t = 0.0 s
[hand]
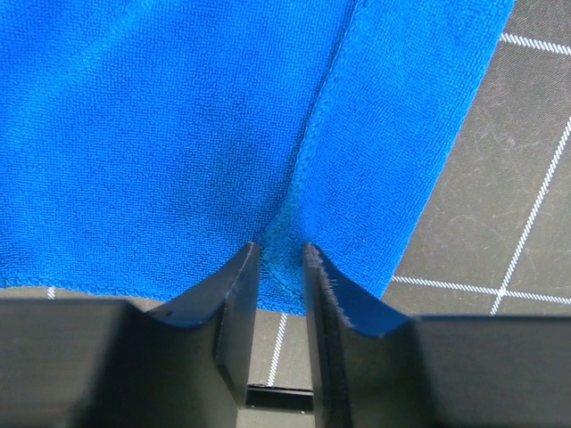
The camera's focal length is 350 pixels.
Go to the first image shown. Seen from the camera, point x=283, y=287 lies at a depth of 16cm.
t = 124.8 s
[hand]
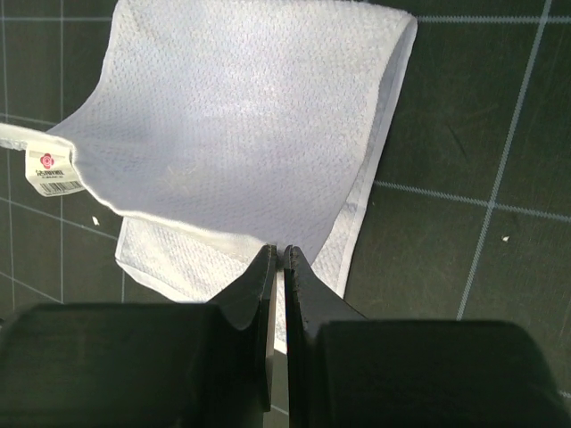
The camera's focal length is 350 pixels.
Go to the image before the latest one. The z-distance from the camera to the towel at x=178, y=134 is 14cm.
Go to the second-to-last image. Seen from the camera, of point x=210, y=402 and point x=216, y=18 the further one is point x=216, y=18.
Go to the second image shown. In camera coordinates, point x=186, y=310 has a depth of 3cm.
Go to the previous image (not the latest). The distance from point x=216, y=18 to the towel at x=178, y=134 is 5cm.
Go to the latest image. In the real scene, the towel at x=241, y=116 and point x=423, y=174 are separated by 14cm, point to point.
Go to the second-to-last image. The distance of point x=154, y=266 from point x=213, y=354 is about 10cm.
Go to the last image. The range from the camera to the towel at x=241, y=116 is 26cm.
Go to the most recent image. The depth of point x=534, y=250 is 21cm.
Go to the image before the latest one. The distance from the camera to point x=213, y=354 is 6cm.
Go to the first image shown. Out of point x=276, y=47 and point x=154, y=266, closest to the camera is point x=276, y=47.
